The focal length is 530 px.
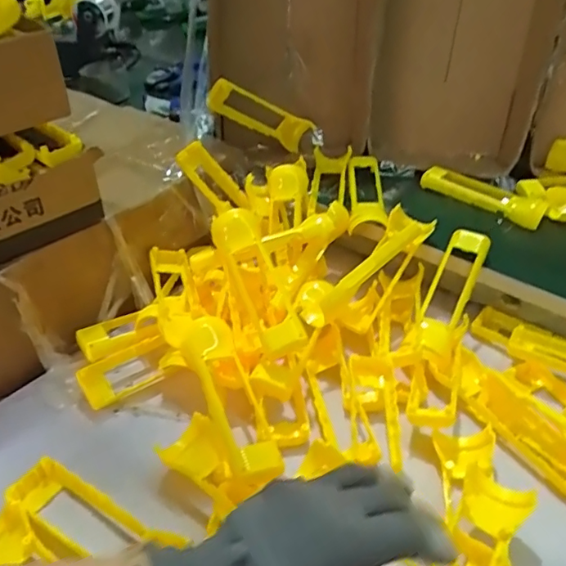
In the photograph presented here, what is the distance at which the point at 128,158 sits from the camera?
0.70 m

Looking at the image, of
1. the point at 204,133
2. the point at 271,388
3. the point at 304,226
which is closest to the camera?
the point at 271,388

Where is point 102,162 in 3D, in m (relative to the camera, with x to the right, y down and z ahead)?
(-0.232, -0.156, 0.686)

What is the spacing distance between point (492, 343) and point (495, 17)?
0.48 meters

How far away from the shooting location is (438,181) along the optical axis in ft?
2.42

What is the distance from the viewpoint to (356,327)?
1.913ft

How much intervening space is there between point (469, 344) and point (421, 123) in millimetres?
380

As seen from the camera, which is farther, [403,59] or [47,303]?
[403,59]

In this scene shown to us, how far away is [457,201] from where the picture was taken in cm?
73.3

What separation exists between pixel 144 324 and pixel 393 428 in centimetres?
27.5

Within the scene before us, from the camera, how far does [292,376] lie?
50.3 centimetres

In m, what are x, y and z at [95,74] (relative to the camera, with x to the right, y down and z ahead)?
(-0.330, -0.367, 0.935)

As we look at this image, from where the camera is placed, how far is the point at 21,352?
1.691ft

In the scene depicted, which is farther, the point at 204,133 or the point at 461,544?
the point at 204,133

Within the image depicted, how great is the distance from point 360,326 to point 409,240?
11.1 cm

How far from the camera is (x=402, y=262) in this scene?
62.0 cm

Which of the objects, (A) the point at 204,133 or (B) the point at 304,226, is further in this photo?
(A) the point at 204,133

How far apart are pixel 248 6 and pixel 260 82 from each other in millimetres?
133

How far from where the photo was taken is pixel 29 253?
20.07 inches

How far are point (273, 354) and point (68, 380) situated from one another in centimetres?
21.0

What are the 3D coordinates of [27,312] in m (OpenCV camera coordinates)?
(-0.251, 0.029, 0.522)

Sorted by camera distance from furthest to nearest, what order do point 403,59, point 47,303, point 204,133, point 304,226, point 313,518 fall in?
point 403,59 > point 204,133 > point 304,226 > point 47,303 > point 313,518

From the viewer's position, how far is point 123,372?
545mm
